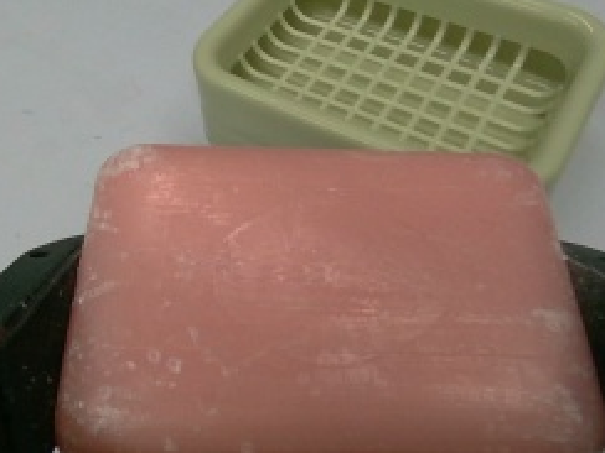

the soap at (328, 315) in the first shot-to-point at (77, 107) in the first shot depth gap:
14 centimetres
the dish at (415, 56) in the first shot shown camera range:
20 centimetres
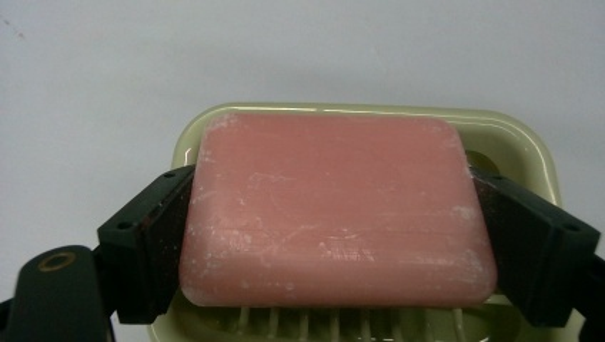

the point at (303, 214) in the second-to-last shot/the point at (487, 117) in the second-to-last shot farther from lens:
the point at (487, 117) in the second-to-last shot
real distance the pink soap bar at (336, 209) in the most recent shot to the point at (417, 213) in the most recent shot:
2 centimetres
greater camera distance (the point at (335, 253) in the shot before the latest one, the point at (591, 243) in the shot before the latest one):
the point at (591, 243) in the shot before the latest one
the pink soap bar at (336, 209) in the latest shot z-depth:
7 centimetres
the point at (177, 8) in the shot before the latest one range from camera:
25 centimetres
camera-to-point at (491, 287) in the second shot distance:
7 centimetres
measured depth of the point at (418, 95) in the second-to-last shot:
19 centimetres
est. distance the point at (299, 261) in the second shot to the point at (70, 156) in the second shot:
13 centimetres
